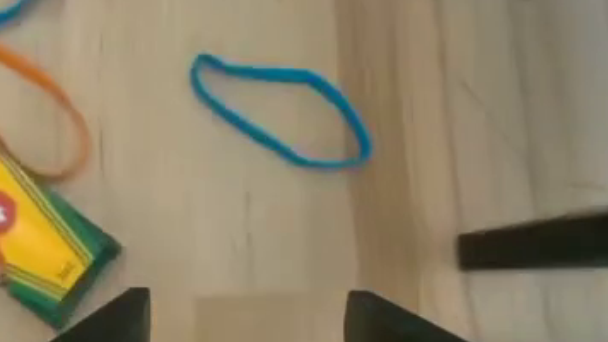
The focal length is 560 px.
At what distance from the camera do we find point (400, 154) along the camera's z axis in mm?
241

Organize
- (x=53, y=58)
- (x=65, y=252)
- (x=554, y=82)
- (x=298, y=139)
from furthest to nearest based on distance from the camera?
(x=554, y=82) → (x=298, y=139) → (x=53, y=58) → (x=65, y=252)

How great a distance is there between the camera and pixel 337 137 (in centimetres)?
23.1

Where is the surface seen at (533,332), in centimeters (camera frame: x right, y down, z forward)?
(9.6, 6.9, 24.8)

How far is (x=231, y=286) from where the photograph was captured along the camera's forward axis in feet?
0.66

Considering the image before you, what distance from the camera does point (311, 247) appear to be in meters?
0.22

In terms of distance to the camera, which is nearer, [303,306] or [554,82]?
[303,306]

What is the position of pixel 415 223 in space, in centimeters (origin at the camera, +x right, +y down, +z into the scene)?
(4.5, 2.2, 23.7)

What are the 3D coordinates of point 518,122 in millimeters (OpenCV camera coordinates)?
(93, -21, 268)

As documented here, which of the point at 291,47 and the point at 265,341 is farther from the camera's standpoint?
the point at 291,47

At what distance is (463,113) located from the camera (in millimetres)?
257

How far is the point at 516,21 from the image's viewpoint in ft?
0.92

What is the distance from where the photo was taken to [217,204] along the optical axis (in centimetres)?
20.6

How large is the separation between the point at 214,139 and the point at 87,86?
0.05 meters

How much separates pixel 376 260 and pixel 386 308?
0.433ft

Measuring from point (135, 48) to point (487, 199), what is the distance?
0.525ft

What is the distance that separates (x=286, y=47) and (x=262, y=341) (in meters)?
0.12

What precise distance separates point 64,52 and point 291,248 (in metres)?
0.11

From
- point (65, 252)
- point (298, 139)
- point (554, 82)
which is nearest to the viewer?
point (65, 252)

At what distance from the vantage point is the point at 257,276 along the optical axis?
20.6 cm

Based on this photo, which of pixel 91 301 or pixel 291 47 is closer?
pixel 91 301

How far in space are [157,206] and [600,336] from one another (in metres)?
0.20

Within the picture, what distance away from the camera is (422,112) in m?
0.25
